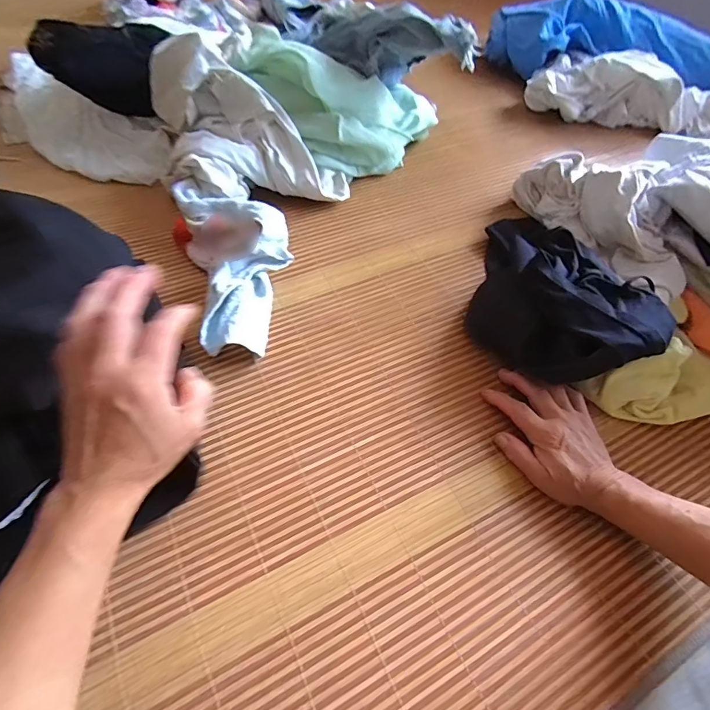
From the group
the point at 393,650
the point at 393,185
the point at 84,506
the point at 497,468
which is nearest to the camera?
the point at 84,506

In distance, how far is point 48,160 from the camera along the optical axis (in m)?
0.65

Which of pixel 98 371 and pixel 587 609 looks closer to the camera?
pixel 98 371

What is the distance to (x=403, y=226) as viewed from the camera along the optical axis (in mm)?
594

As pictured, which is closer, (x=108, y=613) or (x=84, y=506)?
(x=84, y=506)

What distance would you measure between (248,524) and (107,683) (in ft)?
0.43

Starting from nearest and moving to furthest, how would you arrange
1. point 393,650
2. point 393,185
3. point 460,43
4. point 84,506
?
point 84,506 < point 393,650 < point 460,43 < point 393,185

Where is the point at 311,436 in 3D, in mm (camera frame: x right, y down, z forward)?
(-40, 78, 411)

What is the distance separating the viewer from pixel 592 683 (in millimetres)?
307

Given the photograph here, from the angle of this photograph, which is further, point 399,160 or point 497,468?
point 399,160

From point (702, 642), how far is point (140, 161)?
82.8 centimetres

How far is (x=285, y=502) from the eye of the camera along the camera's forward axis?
0.38m

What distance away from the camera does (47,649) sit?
0.699 feet

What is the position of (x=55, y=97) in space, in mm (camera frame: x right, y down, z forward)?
(-480, -416, 696)

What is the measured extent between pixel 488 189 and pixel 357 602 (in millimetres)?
595

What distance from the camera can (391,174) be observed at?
2.200 ft

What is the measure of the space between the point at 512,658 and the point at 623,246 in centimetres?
45.0

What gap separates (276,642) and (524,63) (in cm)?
108.0

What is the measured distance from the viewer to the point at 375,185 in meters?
0.65

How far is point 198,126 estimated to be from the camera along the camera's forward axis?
1.957ft

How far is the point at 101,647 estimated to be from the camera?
1.026 feet

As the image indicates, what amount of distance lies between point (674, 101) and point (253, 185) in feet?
2.55

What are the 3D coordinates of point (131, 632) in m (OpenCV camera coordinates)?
(-0.162, 0.202, 0.320)
